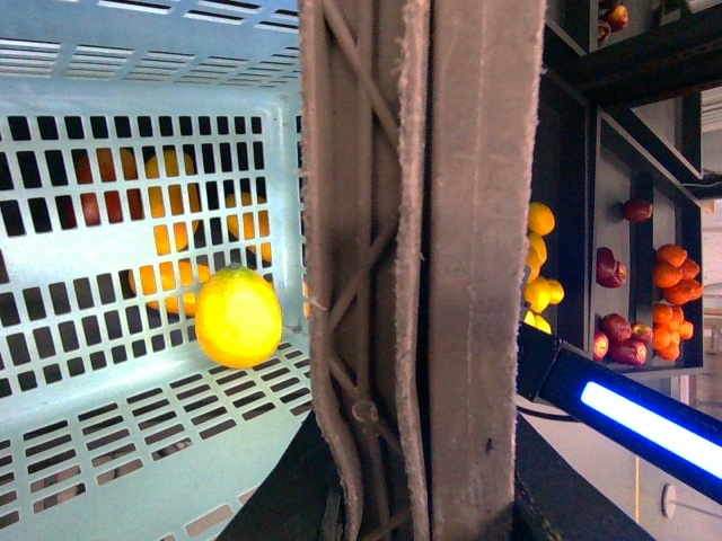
(1) Checking: how far is the spot at pixel (332, 246) from my camera right now, in inches? No need to be exact. Number only.
Solution: 3
(2) Estimate, in the real 3D scene, the distance from the spot at pixel (207, 244) to the spot at pixel (332, 246). Give it in inches. No need to be exact. Number only.
Solution: 12
(3) Please tell me the depth of the spot at pixel (373, 144) as seen from the camera. Give it in inches. No need to be exact. Number only.
Solution: 3
(4) Find the distance between the spot at pixel (207, 244) and the camera. Give it in inches. No need to be exact. Number only.
Solution: 14
